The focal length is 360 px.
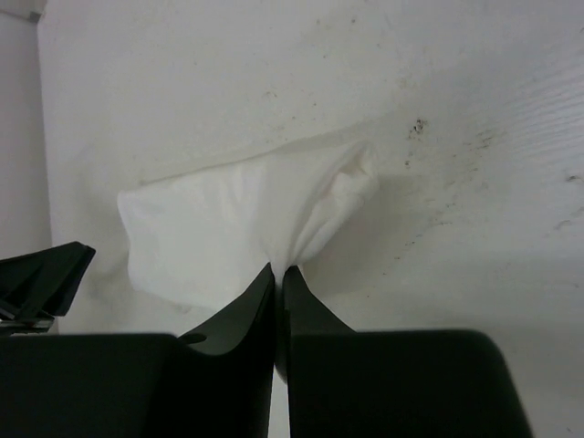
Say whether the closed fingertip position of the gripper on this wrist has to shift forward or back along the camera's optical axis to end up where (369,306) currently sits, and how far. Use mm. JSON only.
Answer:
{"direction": "forward", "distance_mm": 50}

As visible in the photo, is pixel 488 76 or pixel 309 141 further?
pixel 309 141

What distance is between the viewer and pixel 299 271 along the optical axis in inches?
5.14

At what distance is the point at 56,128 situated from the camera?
0.62 metres

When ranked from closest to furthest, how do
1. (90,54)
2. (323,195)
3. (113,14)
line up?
(323,195)
(113,14)
(90,54)

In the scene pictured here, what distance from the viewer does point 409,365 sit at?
1.25 inches

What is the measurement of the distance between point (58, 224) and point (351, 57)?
0.63 meters

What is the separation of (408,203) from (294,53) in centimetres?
12.5

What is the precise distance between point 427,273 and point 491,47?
0.343 ft

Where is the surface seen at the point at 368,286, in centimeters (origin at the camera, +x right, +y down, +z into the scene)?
(4.1, 3.5, 20.0)

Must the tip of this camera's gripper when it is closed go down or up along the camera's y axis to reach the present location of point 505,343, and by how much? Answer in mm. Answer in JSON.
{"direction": "down", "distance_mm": 33}

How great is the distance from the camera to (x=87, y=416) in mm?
30

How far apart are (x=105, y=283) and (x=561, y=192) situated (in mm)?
502

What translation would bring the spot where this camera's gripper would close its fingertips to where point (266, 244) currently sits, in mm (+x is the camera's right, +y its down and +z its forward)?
(-13, -5, 91)

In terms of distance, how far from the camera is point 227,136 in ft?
0.93

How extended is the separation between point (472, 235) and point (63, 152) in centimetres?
64.9

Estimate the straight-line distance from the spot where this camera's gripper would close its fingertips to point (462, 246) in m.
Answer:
0.08

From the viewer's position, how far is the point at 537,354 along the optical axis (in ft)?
0.48

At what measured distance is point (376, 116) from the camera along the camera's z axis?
192mm

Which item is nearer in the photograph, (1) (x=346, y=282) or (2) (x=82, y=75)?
(1) (x=346, y=282)

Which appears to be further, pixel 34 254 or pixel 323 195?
pixel 34 254

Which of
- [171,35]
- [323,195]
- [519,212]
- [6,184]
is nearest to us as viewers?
[519,212]

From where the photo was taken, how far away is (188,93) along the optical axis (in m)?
0.32

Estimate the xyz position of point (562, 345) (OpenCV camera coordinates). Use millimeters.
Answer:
(106, 49, 140)

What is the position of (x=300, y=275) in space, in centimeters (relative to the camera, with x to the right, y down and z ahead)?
(0.2, 1.9, 12.7)

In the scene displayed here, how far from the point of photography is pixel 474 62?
0.16 metres

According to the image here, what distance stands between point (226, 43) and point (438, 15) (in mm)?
170
